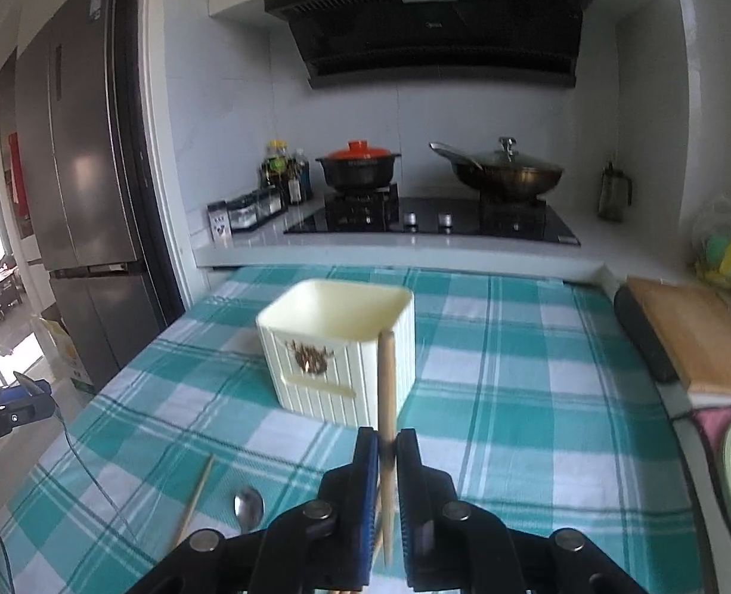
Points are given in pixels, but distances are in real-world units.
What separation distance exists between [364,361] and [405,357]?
81 millimetres

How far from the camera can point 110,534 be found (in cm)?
26.6

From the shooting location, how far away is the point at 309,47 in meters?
0.990

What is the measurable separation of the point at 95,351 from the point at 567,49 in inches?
82.72

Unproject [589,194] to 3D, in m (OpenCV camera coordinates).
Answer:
(0.772, -0.383, 1.081)

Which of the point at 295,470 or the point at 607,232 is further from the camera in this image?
the point at 607,232

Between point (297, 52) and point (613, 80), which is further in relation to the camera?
point (297, 52)

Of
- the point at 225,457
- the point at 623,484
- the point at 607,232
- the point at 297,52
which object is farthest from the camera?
the point at 297,52

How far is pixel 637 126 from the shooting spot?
794mm

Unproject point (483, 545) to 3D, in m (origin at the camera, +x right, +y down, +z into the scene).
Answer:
(0.022, 0.047, 0.055)

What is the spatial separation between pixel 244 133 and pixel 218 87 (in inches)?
8.08

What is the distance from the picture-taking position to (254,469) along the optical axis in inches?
14.22

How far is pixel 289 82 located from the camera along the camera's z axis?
1213 millimetres

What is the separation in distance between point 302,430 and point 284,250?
1.793ft

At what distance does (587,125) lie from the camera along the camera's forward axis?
985 millimetres

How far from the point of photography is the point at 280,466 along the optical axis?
0.363 metres

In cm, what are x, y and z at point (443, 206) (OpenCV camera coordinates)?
(23.8, -28.4, 110.2)

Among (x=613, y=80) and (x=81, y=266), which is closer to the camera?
(x=613, y=80)

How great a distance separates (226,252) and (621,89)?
1352mm

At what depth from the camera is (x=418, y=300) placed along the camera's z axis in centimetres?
67.9

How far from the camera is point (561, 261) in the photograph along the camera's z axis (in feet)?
2.254

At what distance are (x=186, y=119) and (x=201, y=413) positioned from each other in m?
0.809

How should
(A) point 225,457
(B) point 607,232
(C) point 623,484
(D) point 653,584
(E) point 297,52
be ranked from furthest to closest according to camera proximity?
(E) point 297,52 > (B) point 607,232 > (A) point 225,457 > (C) point 623,484 > (D) point 653,584
